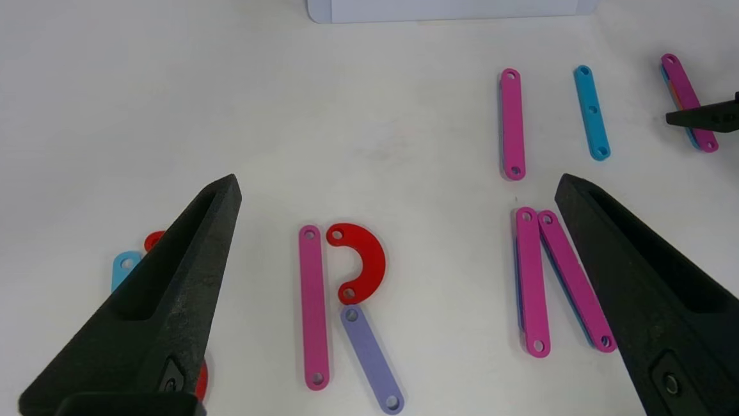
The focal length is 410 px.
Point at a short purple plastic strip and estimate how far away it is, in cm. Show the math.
Pixel: (361, 335)
Edges: (347, 306), (397, 413)
Size in pixels = sqrt((397 - 347)^2 + (413 - 306)^2) = 118 px
True size: about 8.8 cm
Distance = focal length * true size / size in pixels = 410 * 8.8 / 118 = 30.6 cm
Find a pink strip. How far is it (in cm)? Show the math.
Pixel: (312, 283)
Edges: (310, 225), (317, 390)
Size in pixels = sqrt((317 - 310)^2 + (390 - 225)^2) = 165 px
True size: about 12.9 cm
Distance = focal length * true size / size in pixels = 410 * 12.9 / 165 = 32.1 cm
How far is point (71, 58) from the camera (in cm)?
39.5
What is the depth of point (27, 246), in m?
0.323
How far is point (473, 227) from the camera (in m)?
0.377
